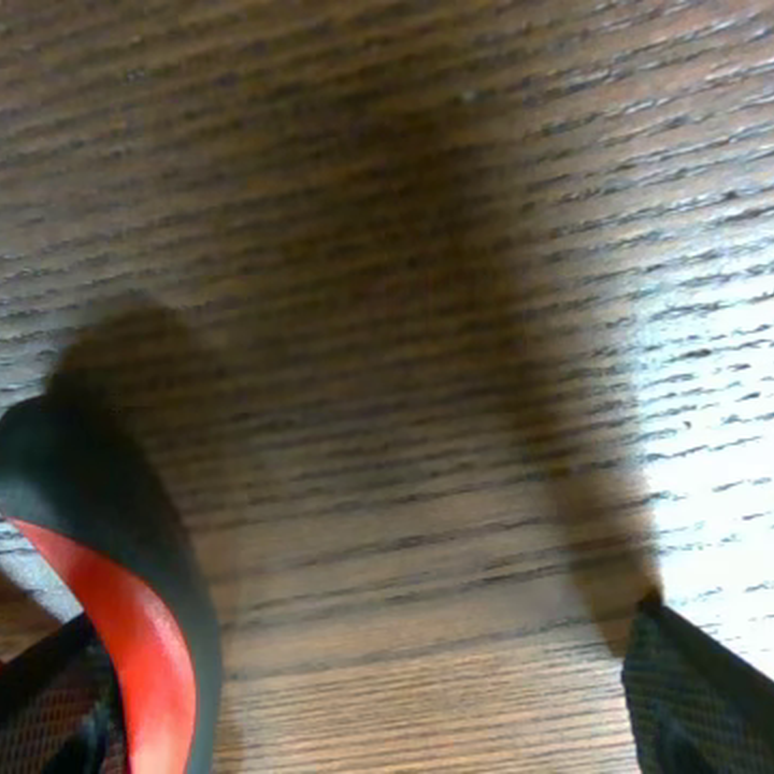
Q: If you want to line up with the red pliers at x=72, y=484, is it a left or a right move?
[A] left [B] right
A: [A] left
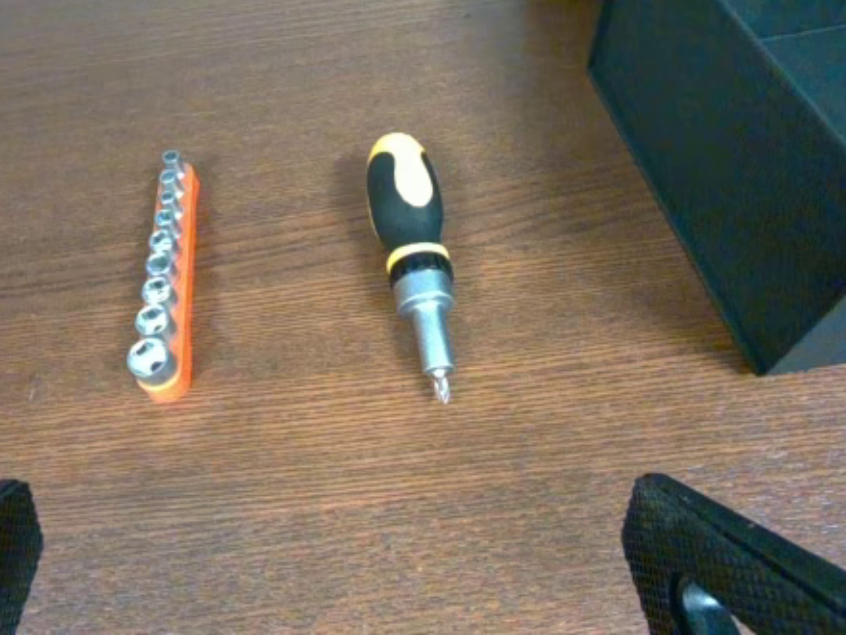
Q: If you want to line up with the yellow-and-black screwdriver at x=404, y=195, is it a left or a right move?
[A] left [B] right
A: [B] right
